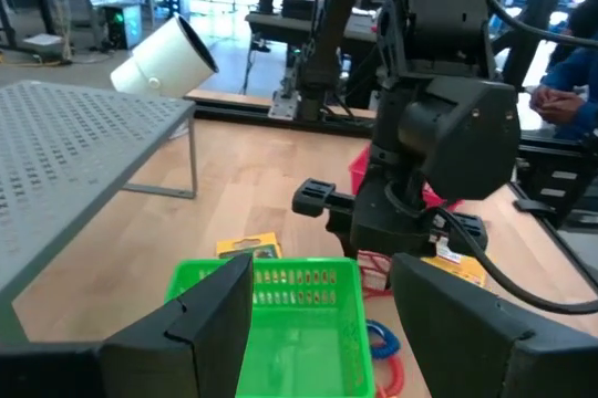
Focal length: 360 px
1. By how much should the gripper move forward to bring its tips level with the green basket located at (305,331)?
6.4in.
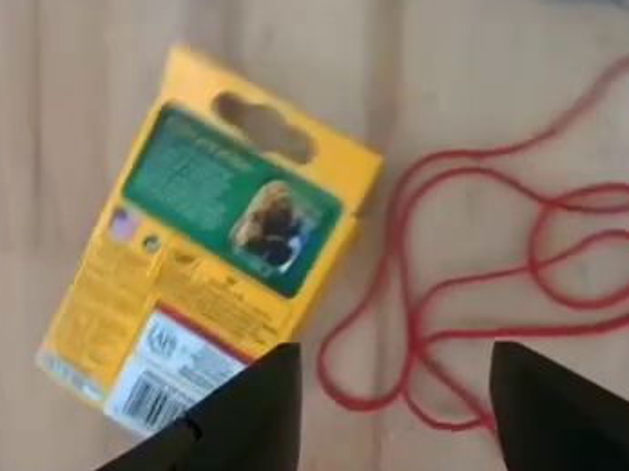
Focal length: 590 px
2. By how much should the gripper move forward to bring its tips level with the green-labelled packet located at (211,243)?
2.7in.
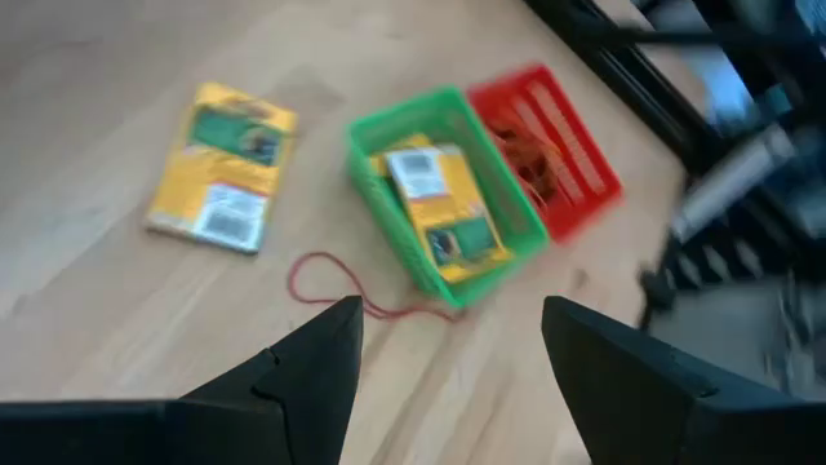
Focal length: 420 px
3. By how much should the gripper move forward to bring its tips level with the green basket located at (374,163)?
9.0in.
